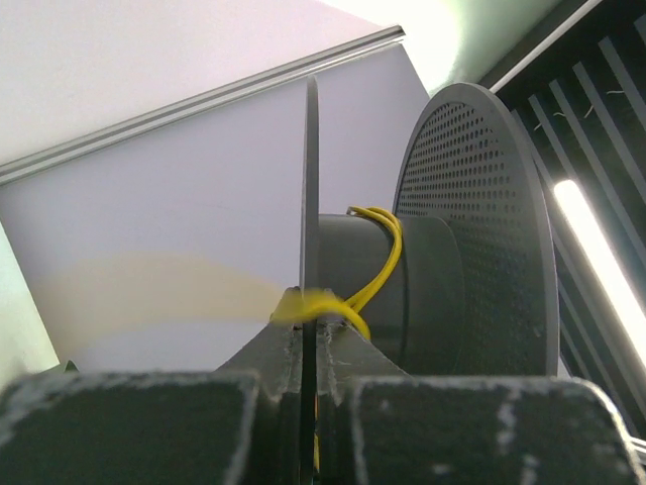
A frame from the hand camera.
**farther from camera: the surface at (x=522, y=324) than the surface at (x=362, y=96)?
(A) No
(B) Yes**
A

**Give an estimate of the distance between the surface at (x=522, y=324) and the surface at (x=91, y=147).
(A) 140 centimeters
(B) 92 centimeters
(C) 212 centimeters
(D) 61 centimeters**
B

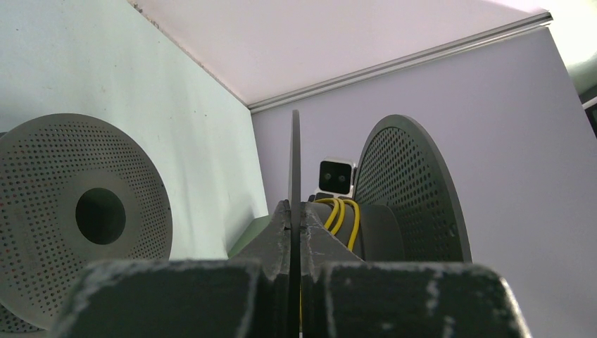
**farther from camera: the surface at (x=301, y=248) than the surface at (x=76, y=136)?
(A) No
(B) Yes**
A

**Give an estimate of the distance between the surface at (x=1, y=146) and the surface at (x=531, y=235).
(A) 200 centimeters
(B) 104 centimeters**
B

